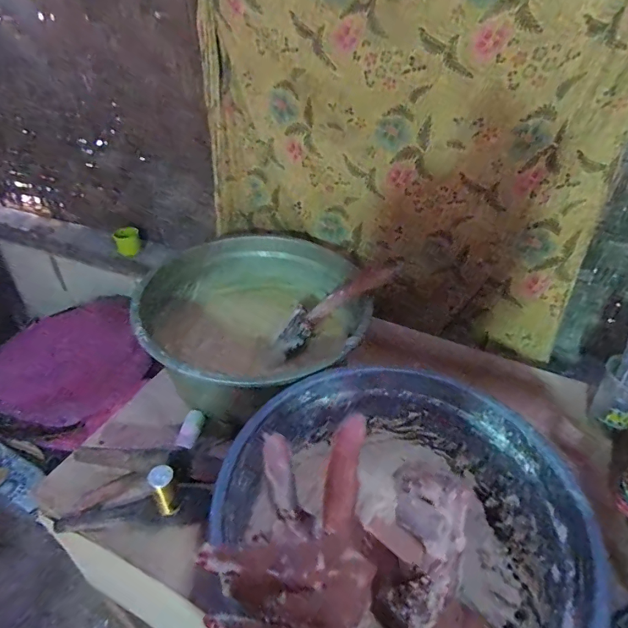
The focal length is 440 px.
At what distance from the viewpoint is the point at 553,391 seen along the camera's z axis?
85.7 centimetres

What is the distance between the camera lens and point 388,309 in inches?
41.36

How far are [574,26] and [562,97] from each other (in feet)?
0.318

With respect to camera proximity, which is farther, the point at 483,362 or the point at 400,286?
the point at 400,286

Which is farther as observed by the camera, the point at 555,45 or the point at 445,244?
the point at 445,244

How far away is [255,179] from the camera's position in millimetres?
1037

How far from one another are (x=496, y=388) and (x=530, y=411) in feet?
0.246

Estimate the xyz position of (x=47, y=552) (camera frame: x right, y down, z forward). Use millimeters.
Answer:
(-963, 864, 1594)

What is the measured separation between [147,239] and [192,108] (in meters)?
0.479

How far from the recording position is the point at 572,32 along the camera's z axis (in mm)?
641

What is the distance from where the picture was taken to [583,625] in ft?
1.365

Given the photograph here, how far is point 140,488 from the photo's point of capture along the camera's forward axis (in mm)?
668

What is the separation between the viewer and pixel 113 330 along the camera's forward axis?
49.06 inches

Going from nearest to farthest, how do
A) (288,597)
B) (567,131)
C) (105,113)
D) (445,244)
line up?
(288,597)
(567,131)
(445,244)
(105,113)

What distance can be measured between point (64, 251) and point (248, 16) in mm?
1258

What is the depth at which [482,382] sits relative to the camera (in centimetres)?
91.1

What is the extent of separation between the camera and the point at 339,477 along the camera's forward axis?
231 mm

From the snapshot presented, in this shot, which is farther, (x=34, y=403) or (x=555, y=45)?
(x=34, y=403)

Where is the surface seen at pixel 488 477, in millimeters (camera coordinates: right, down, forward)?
(251, 236, 636)

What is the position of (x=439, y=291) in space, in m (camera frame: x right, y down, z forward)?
(0.275, -0.050, 0.970)

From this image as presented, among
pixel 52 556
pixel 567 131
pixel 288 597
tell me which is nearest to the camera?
pixel 288 597

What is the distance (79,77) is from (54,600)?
1.660 meters

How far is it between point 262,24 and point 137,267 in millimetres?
963
